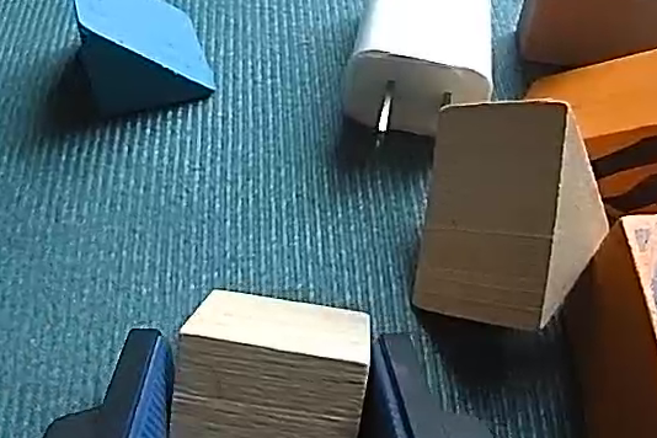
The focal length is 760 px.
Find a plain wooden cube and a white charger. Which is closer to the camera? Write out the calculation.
Plain wooden cube: at (270, 405), depth ≈ 11.2 cm
White charger: at (423, 42), depth ≈ 15.3 cm
Compare the depths: 11.2 < 15.3
Answer: plain wooden cube
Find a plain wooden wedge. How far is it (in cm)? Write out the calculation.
Pixel: (509, 214)
Edge pixels: (499, 328), (535, 99)
Size in pixels = sqrt((535 - 499)^2 + (328 - 99)^2) = 232 px
True size ≈ 3.9 cm
Distance = focal length * true size / size in pixels = 760 * 3.9 / 232 = 12.8 cm
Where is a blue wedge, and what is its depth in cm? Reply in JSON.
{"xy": [140, 36], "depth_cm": 16.3}
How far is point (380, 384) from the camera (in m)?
0.11
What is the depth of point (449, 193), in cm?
13.4
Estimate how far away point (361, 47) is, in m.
0.15
